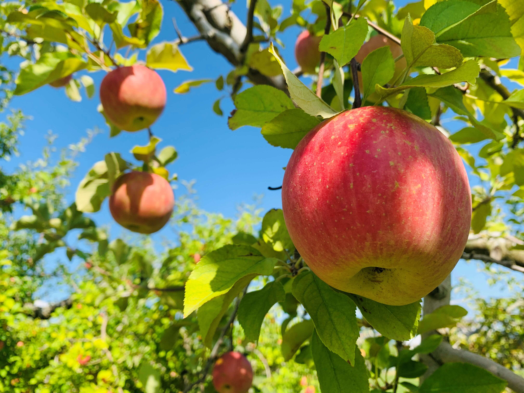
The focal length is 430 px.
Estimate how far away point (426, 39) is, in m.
0.194
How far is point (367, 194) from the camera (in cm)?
18.7
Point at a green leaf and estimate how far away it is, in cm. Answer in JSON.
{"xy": [436, 80], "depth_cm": 19.7}
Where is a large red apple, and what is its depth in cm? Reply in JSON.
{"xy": [378, 204], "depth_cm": 18.5}
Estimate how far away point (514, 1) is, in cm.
25.9
